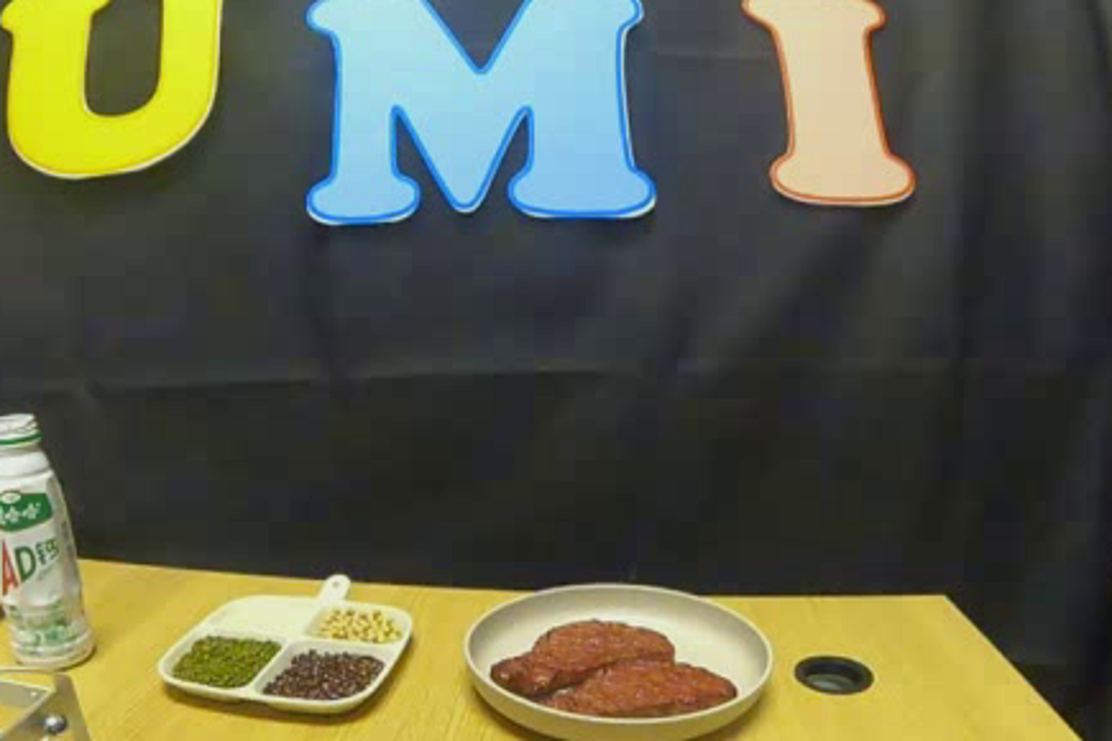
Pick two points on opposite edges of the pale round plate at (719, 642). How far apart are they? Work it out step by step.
True size ≈ 20.0 cm
Opposite edges: (469, 666), (773, 666)
Apparent size = 773 - 469 = 304 px
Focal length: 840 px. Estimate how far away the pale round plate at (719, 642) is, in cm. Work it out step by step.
Depth = focal length × true size / apparent size = 840 × 20.0 / 304 = 55.3 cm
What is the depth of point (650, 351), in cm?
79.3
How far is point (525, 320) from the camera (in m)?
0.80
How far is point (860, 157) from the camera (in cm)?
72.2
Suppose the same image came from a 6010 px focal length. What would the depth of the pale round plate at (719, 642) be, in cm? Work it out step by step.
Depth = focal length × true size / apparent size = 6010 × 20.0 / 304 = 395.4 cm
